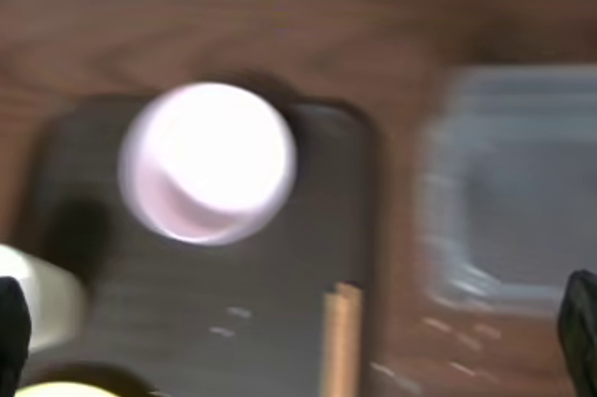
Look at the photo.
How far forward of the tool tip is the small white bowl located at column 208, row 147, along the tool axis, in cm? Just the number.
32
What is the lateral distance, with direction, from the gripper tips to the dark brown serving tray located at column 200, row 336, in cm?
6 left
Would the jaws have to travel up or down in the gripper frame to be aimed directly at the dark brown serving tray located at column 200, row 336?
down
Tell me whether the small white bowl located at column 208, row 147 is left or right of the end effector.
left
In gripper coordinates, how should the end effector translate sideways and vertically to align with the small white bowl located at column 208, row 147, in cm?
6 left, 13 down
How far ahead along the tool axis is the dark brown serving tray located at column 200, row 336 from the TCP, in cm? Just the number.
22
